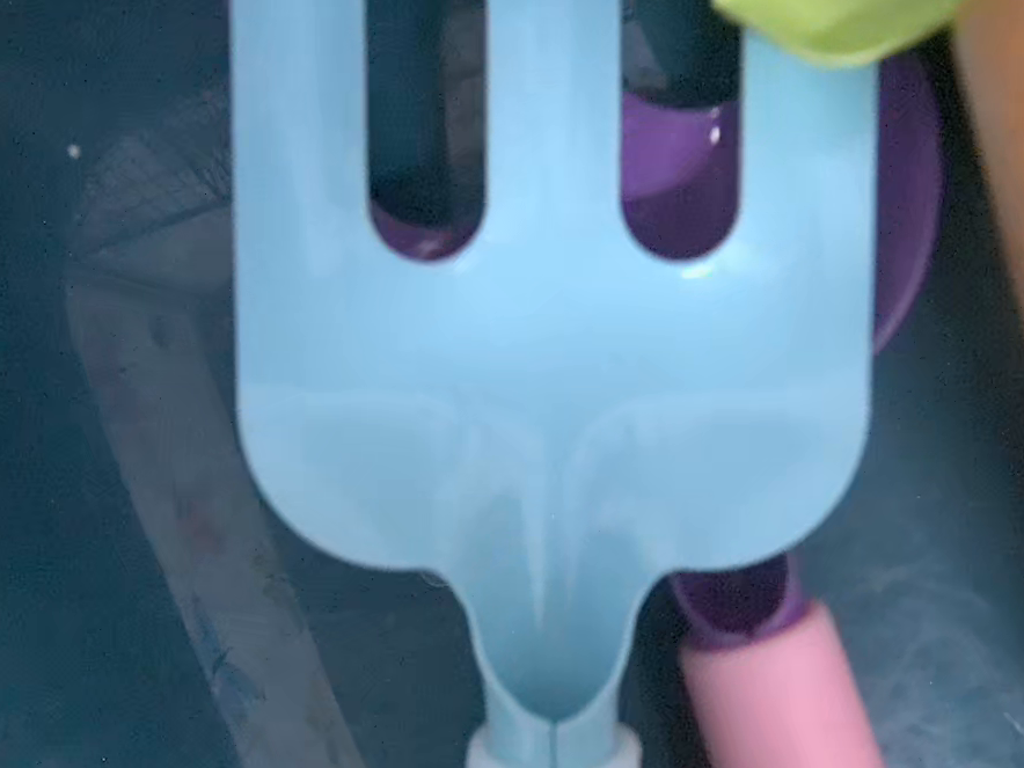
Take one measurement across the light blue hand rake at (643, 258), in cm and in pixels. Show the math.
Physical size ~ 6.4 cm
Opposite edges: (236, 269), (872, 253)
Size in pixels = sqrt((872 - 236)**2 + (269 - 253)**2) = 636 px
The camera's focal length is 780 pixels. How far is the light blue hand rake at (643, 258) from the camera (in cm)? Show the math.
Depth = focal length * physical size / size in pixels = 780 * 6.4 / 636 = 7.8 cm
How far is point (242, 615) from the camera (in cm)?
10.6
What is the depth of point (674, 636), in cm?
9.5
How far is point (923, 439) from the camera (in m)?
0.094
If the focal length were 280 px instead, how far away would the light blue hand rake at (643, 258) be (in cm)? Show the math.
Depth = focal length * physical size / size in pixels = 280 * 6.4 / 636 = 2.8 cm
